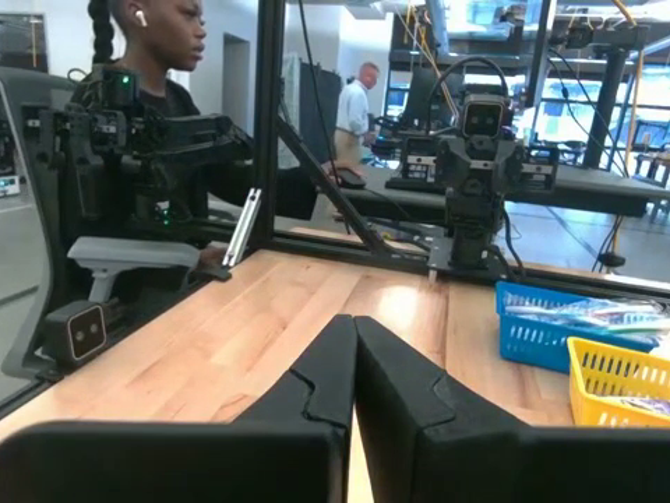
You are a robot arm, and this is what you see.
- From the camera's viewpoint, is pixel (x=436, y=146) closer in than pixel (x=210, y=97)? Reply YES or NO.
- YES
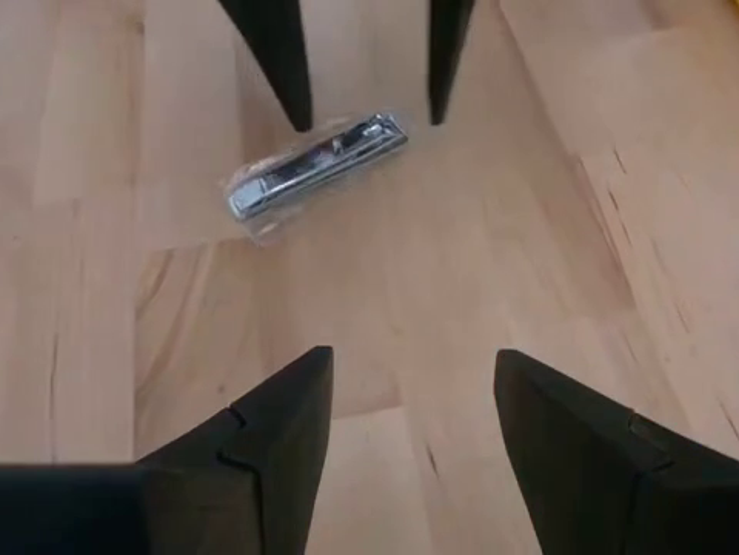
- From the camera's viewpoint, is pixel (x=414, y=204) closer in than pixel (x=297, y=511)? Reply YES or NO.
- NO
